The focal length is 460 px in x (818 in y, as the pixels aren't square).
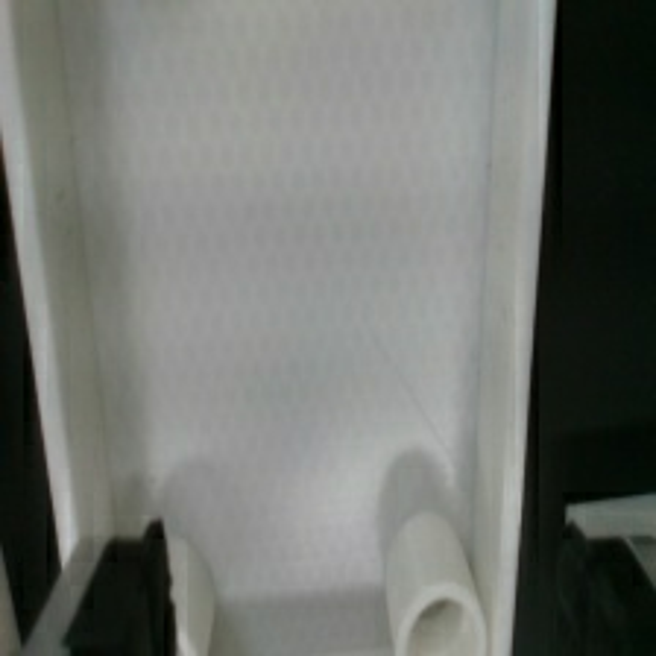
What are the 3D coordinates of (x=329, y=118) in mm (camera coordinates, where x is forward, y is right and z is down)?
(157, -1, -39)

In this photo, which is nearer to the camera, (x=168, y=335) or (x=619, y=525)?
(x=168, y=335)

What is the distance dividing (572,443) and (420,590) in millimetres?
74

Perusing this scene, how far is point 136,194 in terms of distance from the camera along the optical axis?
0.517ft

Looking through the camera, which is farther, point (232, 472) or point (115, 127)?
point (232, 472)

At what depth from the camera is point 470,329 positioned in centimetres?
17.4

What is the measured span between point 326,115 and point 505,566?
112 mm

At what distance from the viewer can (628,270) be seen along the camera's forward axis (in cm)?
17.6

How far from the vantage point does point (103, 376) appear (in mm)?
169

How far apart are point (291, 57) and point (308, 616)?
0.126 metres

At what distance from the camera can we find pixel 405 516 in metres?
0.188

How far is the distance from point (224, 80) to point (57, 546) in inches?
4.76

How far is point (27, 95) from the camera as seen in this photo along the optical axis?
0.444 feet

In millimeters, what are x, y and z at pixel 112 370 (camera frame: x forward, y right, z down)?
(168, -80, 10)

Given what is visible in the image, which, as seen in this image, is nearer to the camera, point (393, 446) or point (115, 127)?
point (115, 127)

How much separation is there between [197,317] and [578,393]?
14.8 cm

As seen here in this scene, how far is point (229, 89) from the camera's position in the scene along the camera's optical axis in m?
0.153

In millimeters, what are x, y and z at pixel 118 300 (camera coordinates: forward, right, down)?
(164, -75, -4)

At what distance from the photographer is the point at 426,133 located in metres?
0.160

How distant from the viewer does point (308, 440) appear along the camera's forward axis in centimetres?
17.8

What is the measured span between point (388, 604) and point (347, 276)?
75mm
